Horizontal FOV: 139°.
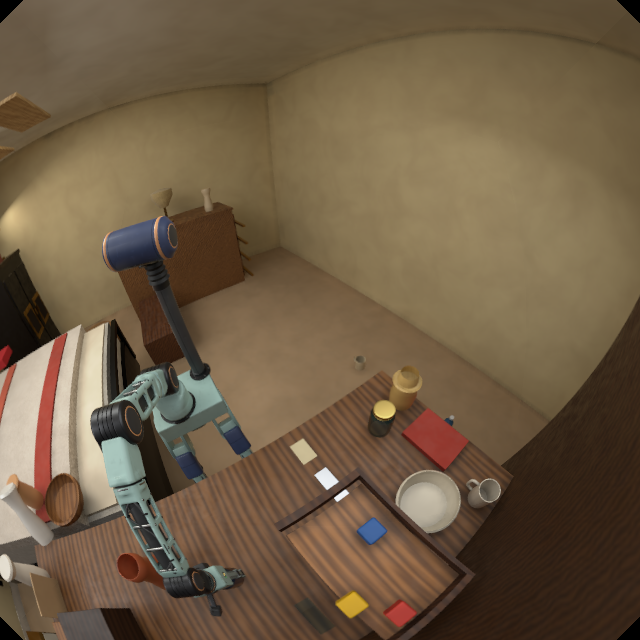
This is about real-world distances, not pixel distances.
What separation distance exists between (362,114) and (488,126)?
3.885 feet

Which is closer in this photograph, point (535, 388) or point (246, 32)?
point (246, 32)

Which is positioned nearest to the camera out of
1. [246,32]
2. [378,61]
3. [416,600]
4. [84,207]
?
[416,600]

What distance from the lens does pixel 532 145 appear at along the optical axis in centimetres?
96.5

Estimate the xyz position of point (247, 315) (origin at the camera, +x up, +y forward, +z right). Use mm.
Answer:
(49, 2778, -786)

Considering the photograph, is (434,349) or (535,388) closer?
(535,388)

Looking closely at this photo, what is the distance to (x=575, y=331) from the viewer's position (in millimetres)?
1180

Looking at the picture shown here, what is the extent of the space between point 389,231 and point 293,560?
244.8 cm

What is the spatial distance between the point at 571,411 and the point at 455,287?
1.562 m

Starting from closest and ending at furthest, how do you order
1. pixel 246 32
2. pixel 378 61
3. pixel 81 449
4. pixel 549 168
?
pixel 81 449
pixel 549 168
pixel 246 32
pixel 378 61

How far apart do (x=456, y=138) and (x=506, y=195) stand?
53.4cm

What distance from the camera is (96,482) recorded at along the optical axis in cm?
73.1

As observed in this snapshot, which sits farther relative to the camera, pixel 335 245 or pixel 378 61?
pixel 335 245

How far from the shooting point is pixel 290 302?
293.8 centimetres

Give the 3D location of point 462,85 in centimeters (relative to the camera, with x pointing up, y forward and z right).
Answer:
(158.5, 107.9, 96.3)

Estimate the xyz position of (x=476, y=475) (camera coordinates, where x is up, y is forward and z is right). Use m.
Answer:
(-0.563, 0.717, 0.567)

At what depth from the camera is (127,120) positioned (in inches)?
73.60

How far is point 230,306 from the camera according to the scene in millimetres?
2927

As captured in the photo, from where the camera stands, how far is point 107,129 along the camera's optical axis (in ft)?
5.805

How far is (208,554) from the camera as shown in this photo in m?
0.543

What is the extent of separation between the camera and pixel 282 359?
226.0 cm

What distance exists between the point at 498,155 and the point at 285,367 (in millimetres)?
2291

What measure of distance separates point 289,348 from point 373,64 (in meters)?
2.706
